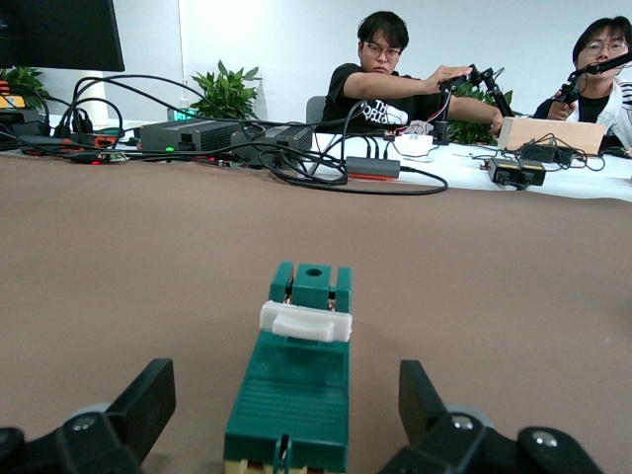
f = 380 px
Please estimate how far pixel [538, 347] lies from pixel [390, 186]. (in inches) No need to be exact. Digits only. 15
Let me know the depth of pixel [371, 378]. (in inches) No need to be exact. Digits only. 8
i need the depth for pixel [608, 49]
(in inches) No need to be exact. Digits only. 55
